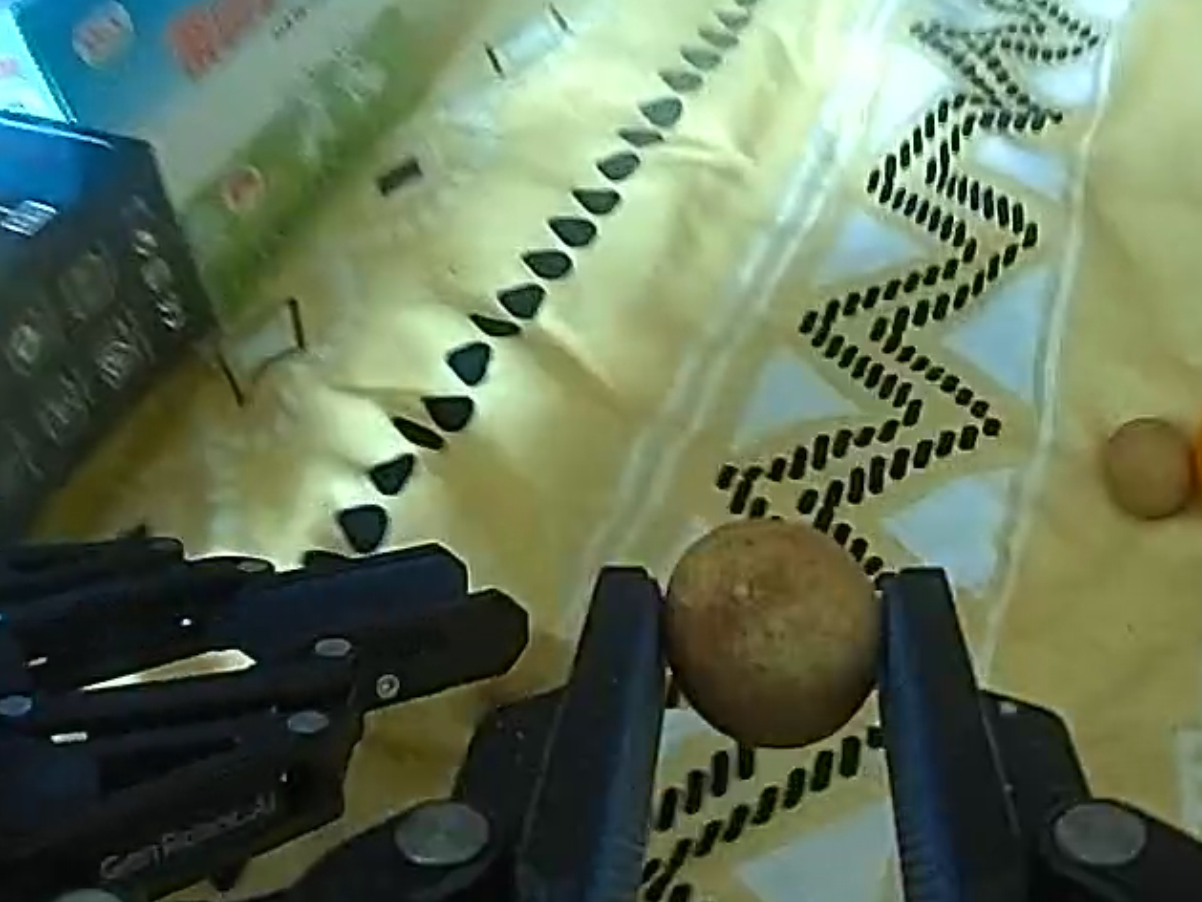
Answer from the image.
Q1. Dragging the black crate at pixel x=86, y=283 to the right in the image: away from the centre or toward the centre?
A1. toward the centre

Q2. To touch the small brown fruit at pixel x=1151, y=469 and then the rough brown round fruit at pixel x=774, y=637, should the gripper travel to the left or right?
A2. left

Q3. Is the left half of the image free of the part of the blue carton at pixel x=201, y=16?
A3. no

